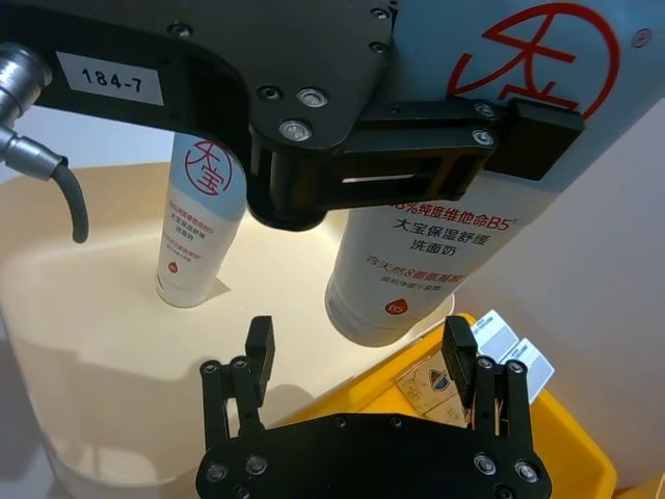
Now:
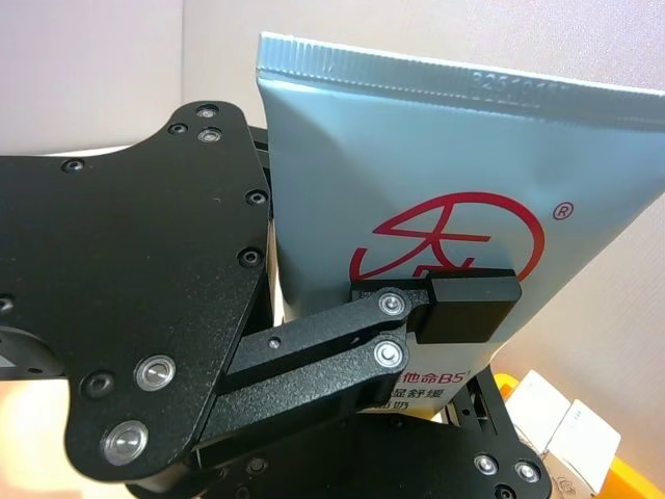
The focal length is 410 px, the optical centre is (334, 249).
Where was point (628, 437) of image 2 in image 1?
[559, 372]
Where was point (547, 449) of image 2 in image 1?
hidden
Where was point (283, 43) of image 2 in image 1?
out of view
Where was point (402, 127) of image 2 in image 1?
out of view
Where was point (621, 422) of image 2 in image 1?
[557, 361]
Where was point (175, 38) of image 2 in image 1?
out of view
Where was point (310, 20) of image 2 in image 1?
out of view
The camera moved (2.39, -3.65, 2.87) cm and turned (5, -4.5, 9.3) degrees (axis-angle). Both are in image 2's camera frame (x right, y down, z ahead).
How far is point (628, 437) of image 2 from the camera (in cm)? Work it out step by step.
In image 1: (559, 372)
Lens distortion: small
Without the rotation = (559, 372) rotated by (-5, 4.5, -9.3) degrees = (632, 375)
Parallax in y = 375 - 437 = -62 px
Pixels from centre = 375 - 249 = 126 px
Depth = (focal length * move down - pixels from centre * move ahead) / parallax = (410 * (-3.65) - 126 * 2.87) / (-62) = (-1496.5 - 361.62) / (-62) = -1858.12 / (-62) = 30.0 cm
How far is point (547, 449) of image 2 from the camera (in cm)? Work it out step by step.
In image 1: hidden, so can't triangulate
Estimated depth ≈ 26.4 cm
